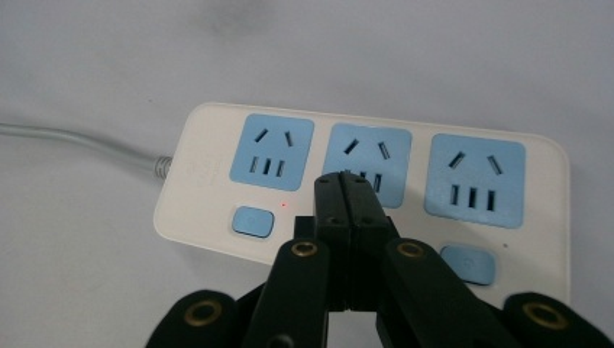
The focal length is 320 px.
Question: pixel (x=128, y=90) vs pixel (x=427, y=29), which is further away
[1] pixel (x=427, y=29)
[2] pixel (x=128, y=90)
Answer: [2]

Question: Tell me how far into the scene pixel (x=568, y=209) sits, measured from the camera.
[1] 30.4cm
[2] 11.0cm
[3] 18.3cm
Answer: [2]

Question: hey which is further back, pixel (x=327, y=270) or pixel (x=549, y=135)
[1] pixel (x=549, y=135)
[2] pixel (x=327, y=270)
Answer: [1]

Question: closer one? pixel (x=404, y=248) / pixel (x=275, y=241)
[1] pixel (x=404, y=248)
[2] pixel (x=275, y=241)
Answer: [1]

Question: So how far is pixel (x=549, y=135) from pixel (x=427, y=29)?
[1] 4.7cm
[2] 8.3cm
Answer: [2]

